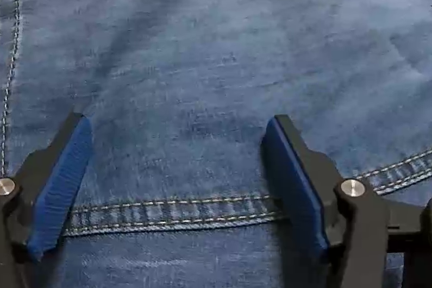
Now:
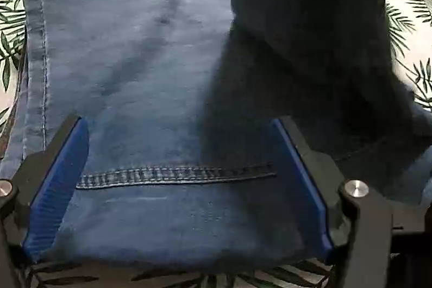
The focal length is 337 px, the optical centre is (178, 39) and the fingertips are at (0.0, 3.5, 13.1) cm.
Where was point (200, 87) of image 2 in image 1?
[246, 58]
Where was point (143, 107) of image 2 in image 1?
[159, 92]
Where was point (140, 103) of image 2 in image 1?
[154, 85]
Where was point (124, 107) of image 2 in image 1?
[129, 92]
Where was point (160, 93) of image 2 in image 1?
[184, 68]
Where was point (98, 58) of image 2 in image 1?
[95, 15]
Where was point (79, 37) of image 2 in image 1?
out of view
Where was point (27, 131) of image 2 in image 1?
out of view
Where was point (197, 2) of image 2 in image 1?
out of view
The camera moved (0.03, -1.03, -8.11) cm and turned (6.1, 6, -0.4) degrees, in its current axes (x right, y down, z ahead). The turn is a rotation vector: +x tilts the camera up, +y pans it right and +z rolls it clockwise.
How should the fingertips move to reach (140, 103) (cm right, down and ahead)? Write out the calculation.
Match in image 1: (154, 85)
Lens distortion: small
Corrected for the turn = (154, 85) rotated by (-6.1, -6, 0.4) degrees = (117, 123)
Parallax in x = 117 - 140 = -23 px
Pixels from centre = 117 - 178 = -61 px
Depth = (focal length * move right - pixels from centre * move ahead) / parallax = (337 * 0.03 - (-61) * (-8.11)) / (-23) = (10.11 - 494.71) / (-23) = -484.6 / (-23) = 21.1 cm
Right of the camera = (x - centre x) * depth / focal length = (140 - 178) * 21.1 / 337 = -2.4 cm
Down from the camera = (y - centre y) * depth / focal length = (103 - 39) * 21.1 / 337 = 4.0 cm
From the fingertips = (right, down, depth) - fingertips = (-2.4, 4.0, 21.1) - (0.0, 3.5, 13.1) = (-2.4, 0.5, 8.0) cm
Would the fingertips close on that exact spot? no
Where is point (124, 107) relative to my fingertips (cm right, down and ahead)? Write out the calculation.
Match in image 1: (129, 92)
Lens distortion: small
Corrected for the turn = (129, 92) rotated by (-6.1, -6, 0.4) degrees = (90, 131)
Parallax in x = 90 - 124 = -34 px
Pixels from centre = 90 - 178 = -88 px
Depth = (focal length * move right - pixels from centre * move ahead) / parallax = (337 * 0.03 - (-88) * (-8.11)) / (-34) = (10.11 - 713.68) / (-34) = -703.57 / (-34) = 20.7 cm
Right of the camera = (x - centre x) * depth / focal length = (124 - 178) * 20.7 / 337 = -3.3 cm
Down from the camera = (y - centre y) * depth / focal length = (107 - 39) * 20.7 / 337 = 4.2 cm
From the fingertips = (right, down, depth) - fingertips = (-3.3, 4.2, 20.7) - (0.0, 3.5, 13.1) = (-3.3, 0.7, 7.6) cm
Would the fingertips close on that exact spot? no
